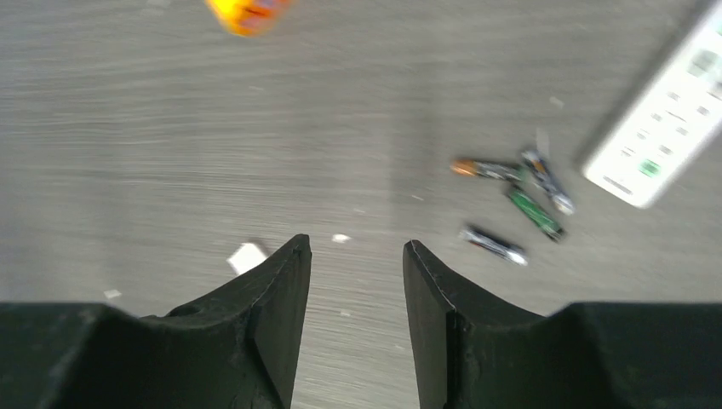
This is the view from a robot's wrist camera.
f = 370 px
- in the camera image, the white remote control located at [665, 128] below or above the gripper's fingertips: Above.
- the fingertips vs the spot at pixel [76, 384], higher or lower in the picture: Higher.
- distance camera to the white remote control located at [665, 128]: 18.7 cm.
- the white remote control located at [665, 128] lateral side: Right.
